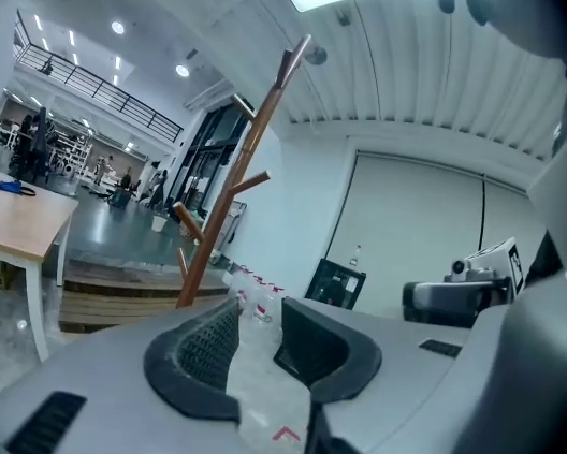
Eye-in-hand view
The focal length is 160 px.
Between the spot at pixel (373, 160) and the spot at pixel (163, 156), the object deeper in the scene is the spot at pixel (163, 156).
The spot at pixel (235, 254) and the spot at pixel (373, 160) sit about 246 cm from each other.
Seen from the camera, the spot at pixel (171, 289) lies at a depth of 132 cm.
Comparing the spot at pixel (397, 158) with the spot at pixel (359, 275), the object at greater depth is the spot at pixel (397, 158).
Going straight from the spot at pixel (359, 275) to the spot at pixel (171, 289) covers 171 cm.
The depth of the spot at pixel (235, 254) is 243 cm.
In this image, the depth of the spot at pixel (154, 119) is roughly 384 cm.
